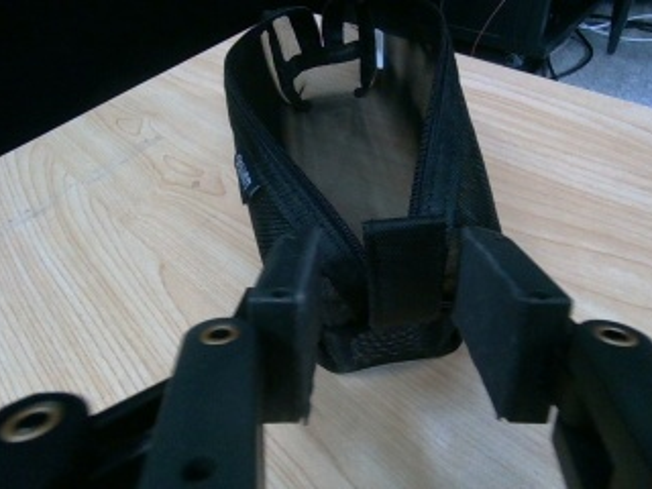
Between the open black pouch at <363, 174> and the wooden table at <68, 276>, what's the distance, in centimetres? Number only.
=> 15.6
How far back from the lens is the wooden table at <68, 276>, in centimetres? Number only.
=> 22.2
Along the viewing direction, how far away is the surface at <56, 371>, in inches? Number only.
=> 7.3
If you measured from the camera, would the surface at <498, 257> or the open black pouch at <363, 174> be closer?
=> surface at <498, 257>
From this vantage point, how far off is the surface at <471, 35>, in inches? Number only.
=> 49.5
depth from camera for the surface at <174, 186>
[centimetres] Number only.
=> 25.7
